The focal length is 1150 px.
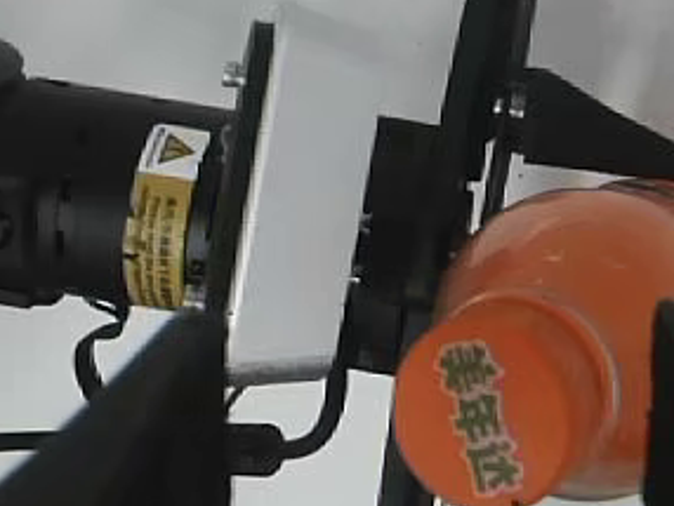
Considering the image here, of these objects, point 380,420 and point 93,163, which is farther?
point 380,420

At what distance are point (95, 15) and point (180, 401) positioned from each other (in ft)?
1.289

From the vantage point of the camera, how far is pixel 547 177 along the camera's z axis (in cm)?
40.1

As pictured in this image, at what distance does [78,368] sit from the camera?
14.01 inches

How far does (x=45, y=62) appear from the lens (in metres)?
0.483

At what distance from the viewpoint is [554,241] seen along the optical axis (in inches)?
7.82

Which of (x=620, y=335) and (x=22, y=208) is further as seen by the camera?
(x=22, y=208)

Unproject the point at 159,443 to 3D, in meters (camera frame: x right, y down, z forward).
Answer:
(-0.014, 0.015, 0.097)

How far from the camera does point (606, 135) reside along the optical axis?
276 mm

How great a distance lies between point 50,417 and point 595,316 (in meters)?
0.363

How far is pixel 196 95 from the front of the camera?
458mm

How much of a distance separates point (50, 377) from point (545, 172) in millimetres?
225

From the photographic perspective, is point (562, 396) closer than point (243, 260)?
Yes

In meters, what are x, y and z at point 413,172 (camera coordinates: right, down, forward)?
(0.018, -0.019, 0.271)

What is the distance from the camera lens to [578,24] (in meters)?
0.394

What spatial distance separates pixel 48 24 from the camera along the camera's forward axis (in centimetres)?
48.0

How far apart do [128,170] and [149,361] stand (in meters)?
0.187
